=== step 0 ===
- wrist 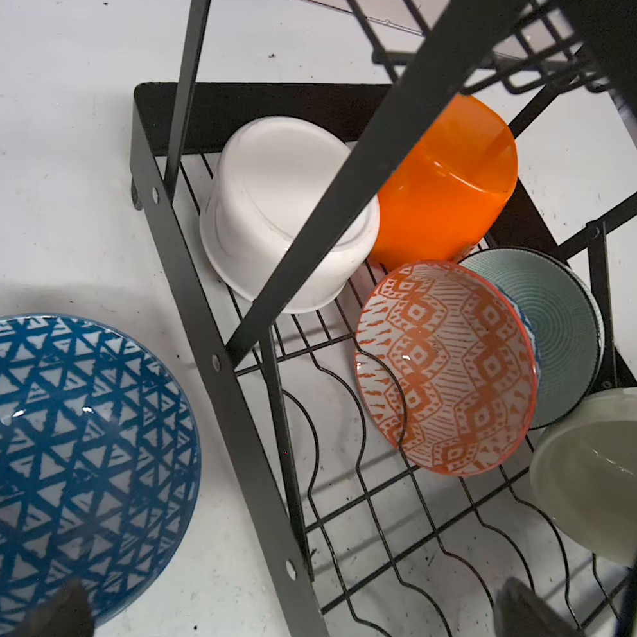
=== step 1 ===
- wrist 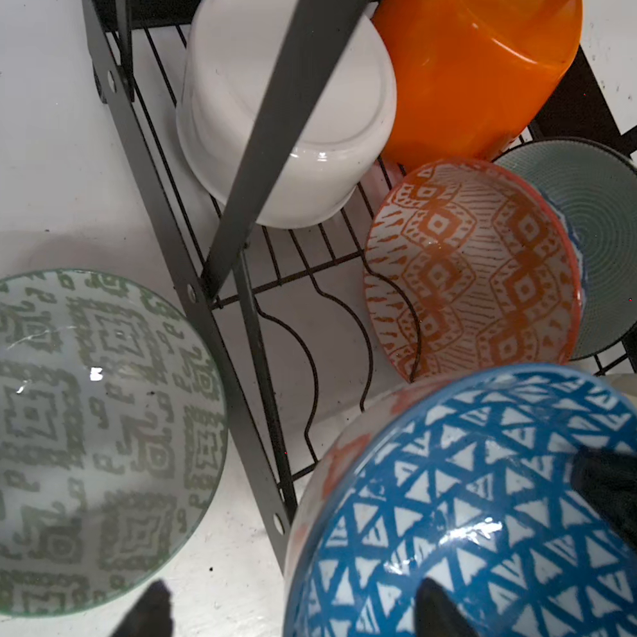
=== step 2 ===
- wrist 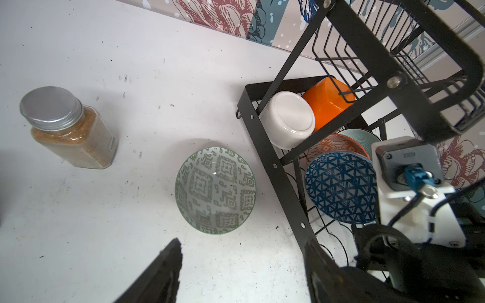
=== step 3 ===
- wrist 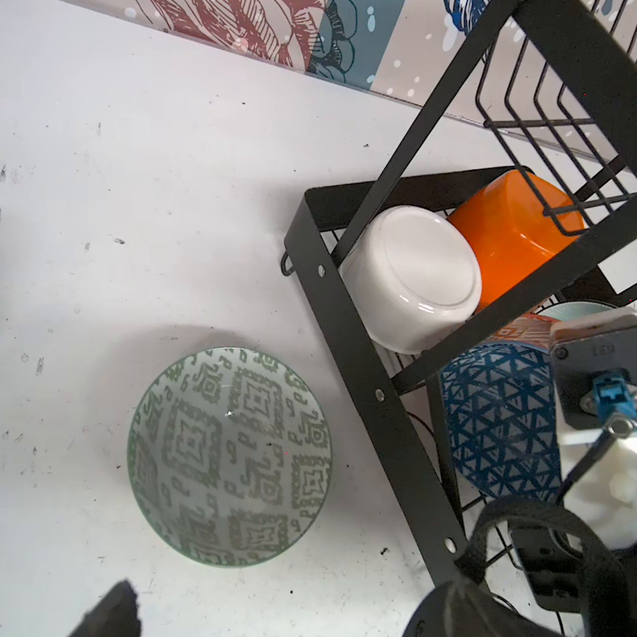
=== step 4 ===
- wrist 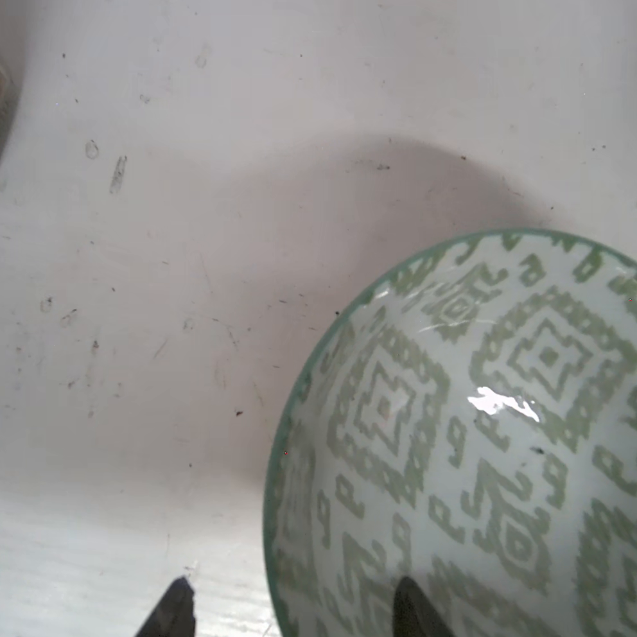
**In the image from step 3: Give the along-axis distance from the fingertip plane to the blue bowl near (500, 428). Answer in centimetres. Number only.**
18

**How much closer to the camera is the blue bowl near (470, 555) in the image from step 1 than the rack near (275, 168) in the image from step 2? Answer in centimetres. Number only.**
15

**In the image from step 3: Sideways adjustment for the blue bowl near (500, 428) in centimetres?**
15 right

